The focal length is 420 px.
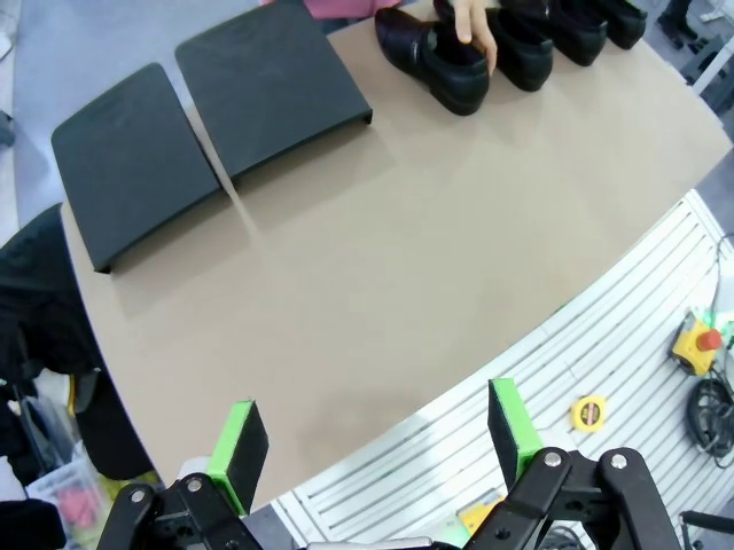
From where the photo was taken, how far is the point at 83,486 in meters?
1.106

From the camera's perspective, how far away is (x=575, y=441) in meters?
0.604

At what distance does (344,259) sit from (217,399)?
9.74 inches

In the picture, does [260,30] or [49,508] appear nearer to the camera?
[260,30]

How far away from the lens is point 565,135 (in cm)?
59.3

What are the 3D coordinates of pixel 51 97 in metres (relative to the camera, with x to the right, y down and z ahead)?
(-1.870, -1.088, 1.754)

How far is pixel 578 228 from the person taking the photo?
21.69 inches

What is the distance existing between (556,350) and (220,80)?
26.36 inches

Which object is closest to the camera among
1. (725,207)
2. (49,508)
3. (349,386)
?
(349,386)

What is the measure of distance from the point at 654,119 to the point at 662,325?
38.9cm

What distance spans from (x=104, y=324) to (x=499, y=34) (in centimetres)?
74.2

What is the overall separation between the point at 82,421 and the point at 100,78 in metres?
1.854

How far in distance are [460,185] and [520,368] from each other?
0.310 meters

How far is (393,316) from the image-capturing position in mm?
523

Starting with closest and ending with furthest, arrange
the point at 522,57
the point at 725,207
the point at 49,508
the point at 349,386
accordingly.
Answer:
the point at 349,386, the point at 522,57, the point at 49,508, the point at 725,207

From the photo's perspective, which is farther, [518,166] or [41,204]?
[41,204]

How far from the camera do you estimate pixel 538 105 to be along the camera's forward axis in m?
0.608

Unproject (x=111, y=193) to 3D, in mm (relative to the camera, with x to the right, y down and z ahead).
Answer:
(-351, -123, 485)

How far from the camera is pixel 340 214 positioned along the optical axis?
1.835ft

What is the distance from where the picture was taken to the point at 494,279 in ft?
1.752

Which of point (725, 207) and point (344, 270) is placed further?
point (725, 207)

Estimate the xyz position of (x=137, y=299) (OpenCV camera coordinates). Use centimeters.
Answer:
(-33.1, 2.4, 53.2)

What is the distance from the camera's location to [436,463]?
0.606 m
